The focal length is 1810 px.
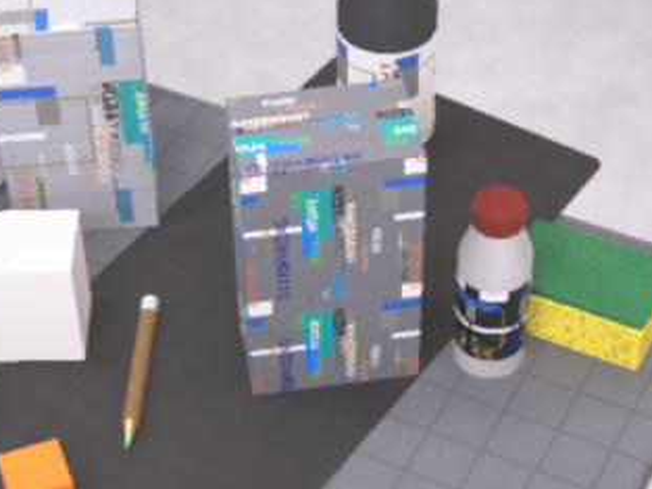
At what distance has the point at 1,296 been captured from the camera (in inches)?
41.57

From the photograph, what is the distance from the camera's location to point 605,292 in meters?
1.075

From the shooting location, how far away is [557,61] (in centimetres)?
228.3

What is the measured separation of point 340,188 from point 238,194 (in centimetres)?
5.7

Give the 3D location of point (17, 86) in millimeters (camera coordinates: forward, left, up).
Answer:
(1090, 186, 96)

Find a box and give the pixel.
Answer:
[328, 234]

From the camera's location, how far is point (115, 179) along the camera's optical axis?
1149 mm

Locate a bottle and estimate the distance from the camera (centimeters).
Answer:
(492, 286), 102.8 centimeters

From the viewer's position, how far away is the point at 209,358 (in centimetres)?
109.5

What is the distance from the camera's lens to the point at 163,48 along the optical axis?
2.314 meters

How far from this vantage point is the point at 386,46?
1144mm

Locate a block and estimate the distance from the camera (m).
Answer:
(38, 487), 0.980 m

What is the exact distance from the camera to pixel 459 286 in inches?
41.27

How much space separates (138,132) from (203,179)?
0.324ft

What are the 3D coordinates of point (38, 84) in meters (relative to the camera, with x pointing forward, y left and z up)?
(1.091, 0.173, 0.097)

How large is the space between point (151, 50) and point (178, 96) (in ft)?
3.445
